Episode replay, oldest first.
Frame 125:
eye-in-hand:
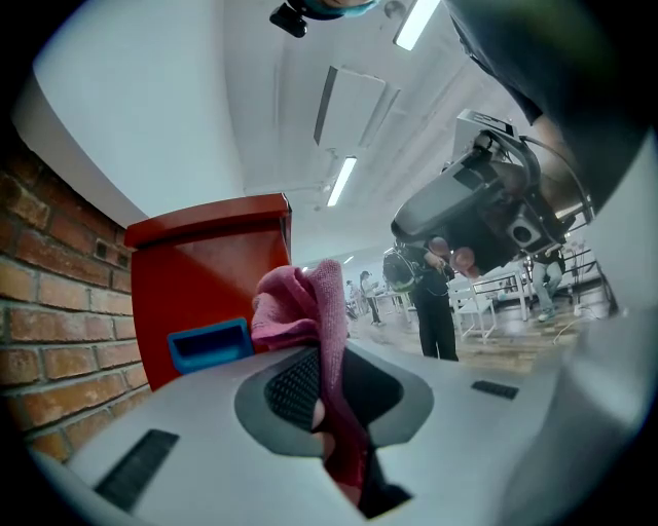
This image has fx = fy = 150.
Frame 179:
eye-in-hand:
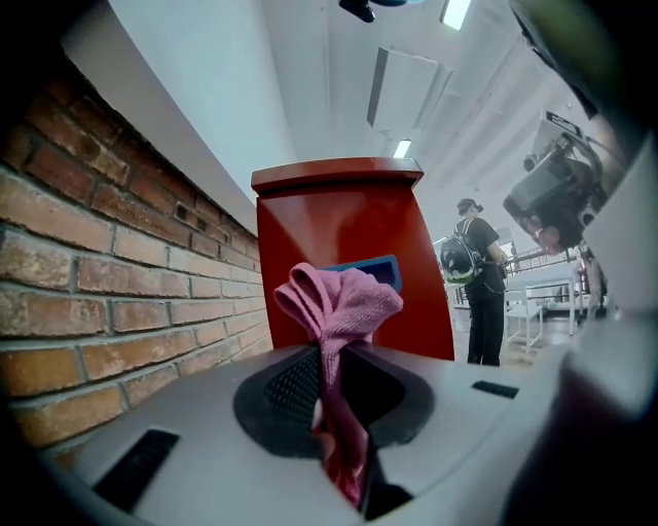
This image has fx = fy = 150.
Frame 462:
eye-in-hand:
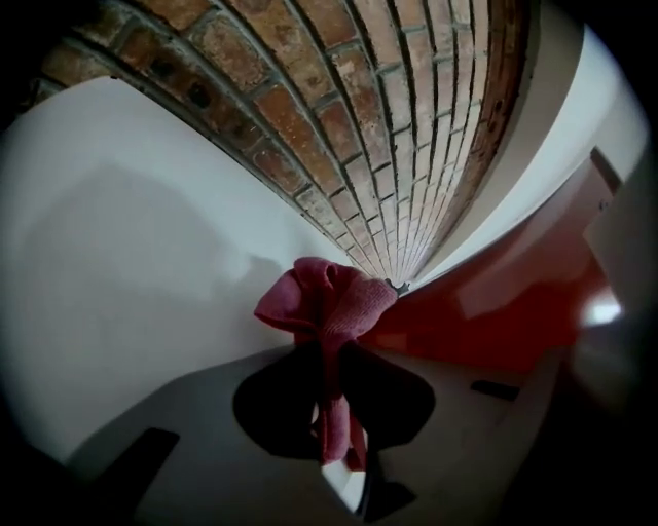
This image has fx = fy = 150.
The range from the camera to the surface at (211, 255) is 11 cm.
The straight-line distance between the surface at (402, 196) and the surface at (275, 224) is 40 cm.
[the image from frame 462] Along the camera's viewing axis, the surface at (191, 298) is 8 cm out.
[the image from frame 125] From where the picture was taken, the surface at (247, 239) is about 14 cm away.
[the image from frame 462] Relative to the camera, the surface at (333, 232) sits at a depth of 47 cm.
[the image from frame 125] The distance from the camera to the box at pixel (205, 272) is 12 cm.
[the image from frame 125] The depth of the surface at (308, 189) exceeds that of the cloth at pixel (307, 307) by 237 cm.
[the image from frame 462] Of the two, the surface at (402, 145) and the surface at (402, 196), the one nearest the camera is the surface at (402, 145).
